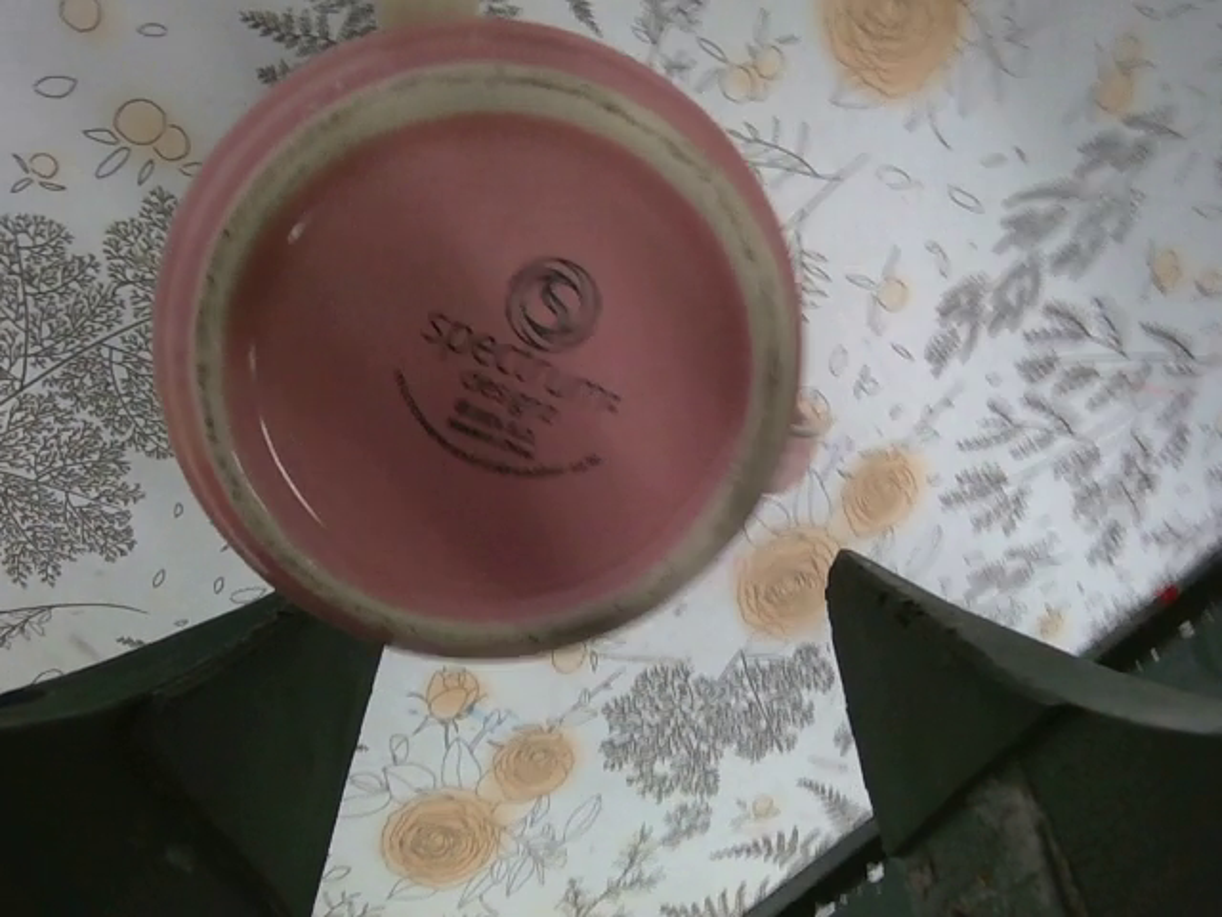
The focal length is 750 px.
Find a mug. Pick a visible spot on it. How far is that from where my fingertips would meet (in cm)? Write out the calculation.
Where the fingertips would meet: pixel (604, 562), depth ≈ 14.9 cm
Mug: pixel (478, 310), depth ≈ 9.3 cm
Forward = object depth - fingertip depth = 9.3 - 14.9 = -5.6 cm
Right of the fingertips ≈ -1.5 cm
Down from the fingertips ≈ -3.9 cm
Straight-line distance = √(forward² + right² + down²) = √((-5.6)² + (-1.5)² + (-3.9)²) = 7.0 cm
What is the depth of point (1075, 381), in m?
0.25
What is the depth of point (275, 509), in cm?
9.3
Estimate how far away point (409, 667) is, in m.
0.23
